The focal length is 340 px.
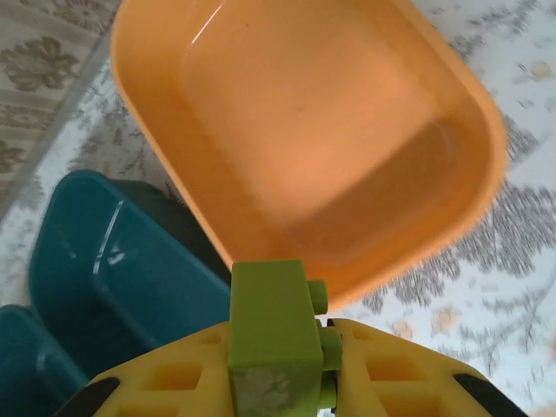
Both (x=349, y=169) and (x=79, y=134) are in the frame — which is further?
(x=79, y=134)

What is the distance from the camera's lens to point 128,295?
33.9cm

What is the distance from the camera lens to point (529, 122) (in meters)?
0.194

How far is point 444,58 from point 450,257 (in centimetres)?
12.5

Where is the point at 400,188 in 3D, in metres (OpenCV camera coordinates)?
(0.079, -0.013, 0.223)

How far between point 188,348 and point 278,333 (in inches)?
0.79

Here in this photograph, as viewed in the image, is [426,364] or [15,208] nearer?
[426,364]

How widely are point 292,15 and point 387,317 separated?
22.6 cm

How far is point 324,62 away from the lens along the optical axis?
235 mm

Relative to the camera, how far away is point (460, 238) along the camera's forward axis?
0.704 ft

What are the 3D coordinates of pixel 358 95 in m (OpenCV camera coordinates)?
(0.052, -0.076, 0.228)

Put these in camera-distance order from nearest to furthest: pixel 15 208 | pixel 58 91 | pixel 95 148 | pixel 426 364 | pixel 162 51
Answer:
pixel 426 364
pixel 162 51
pixel 95 148
pixel 58 91
pixel 15 208

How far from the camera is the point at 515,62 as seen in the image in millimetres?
194

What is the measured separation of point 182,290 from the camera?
310 millimetres

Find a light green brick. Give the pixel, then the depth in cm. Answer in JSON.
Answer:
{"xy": [271, 334], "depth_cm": 7.2}

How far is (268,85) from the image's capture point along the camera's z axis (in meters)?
0.254

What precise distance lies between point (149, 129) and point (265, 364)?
201mm

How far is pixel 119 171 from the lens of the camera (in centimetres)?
33.4
